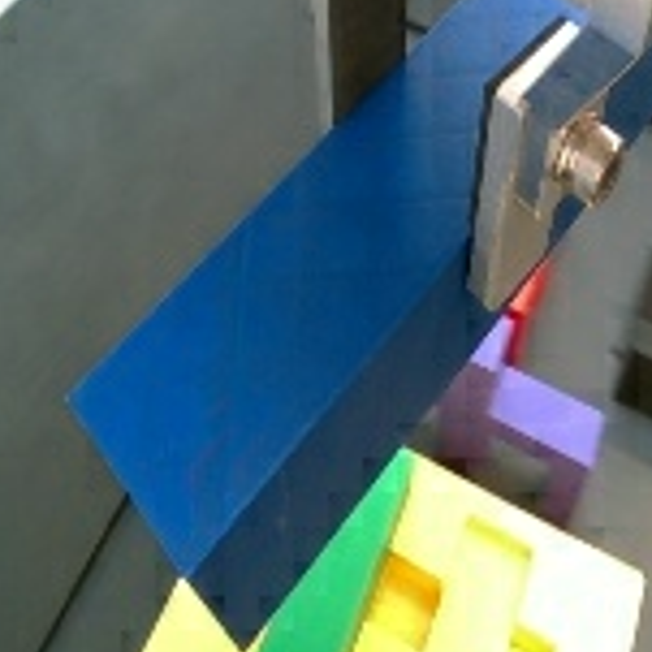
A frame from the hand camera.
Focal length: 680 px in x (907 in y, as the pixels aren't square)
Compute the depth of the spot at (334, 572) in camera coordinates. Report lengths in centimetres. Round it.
Somewhere near 34cm.
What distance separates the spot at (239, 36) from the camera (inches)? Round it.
Roughly 21in from the viewpoint.
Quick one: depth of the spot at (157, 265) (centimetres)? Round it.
Roughly 48cm.
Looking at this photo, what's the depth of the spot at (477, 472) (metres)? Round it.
0.44m or so.
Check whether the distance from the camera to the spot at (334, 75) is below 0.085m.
nope
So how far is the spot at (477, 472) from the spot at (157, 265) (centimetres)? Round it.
Close to 24cm.
